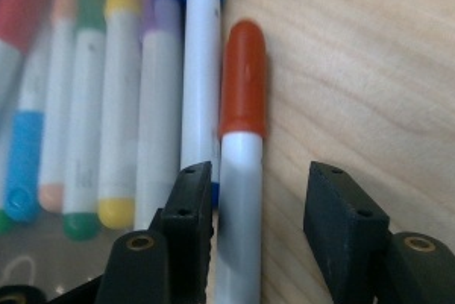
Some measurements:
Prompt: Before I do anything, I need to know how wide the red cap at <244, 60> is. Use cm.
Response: 1.6 cm

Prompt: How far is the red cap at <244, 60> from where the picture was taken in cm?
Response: 12.1 cm

